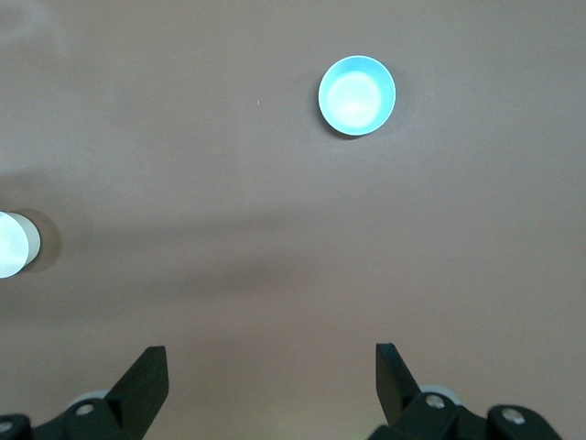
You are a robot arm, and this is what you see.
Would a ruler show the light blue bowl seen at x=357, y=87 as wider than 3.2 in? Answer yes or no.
yes
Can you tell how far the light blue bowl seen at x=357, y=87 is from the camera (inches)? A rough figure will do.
approximately 23 in
